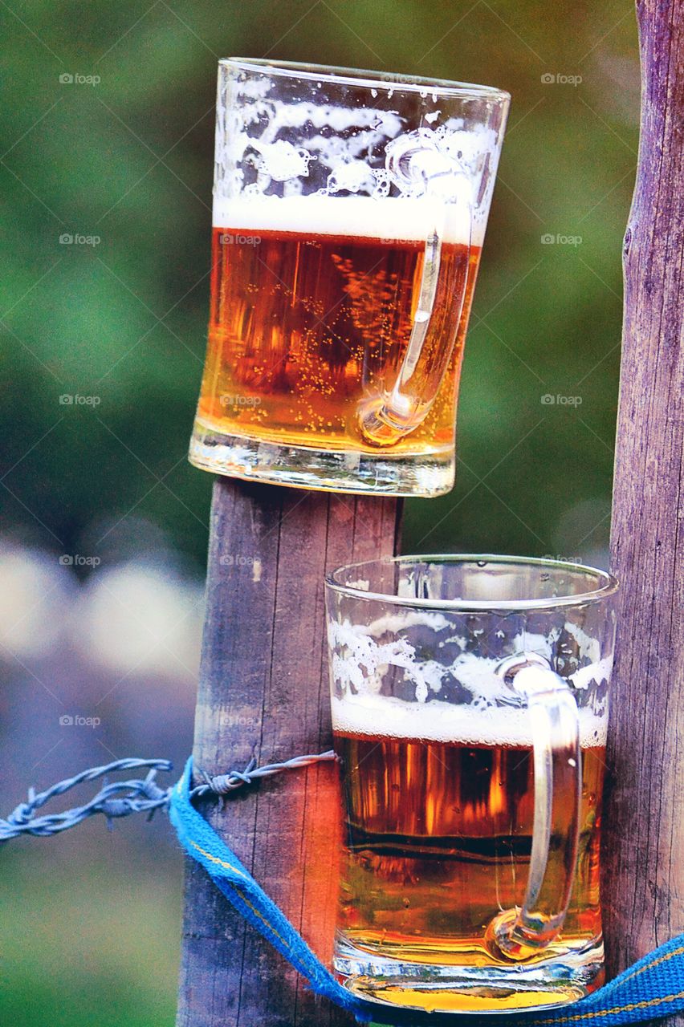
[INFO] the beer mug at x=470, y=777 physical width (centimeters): 8
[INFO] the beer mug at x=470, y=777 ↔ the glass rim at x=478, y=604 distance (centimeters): 5
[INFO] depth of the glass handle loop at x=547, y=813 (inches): 20
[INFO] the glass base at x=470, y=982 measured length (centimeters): 8
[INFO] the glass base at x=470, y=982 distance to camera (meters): 0.55
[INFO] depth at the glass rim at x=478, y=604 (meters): 0.54
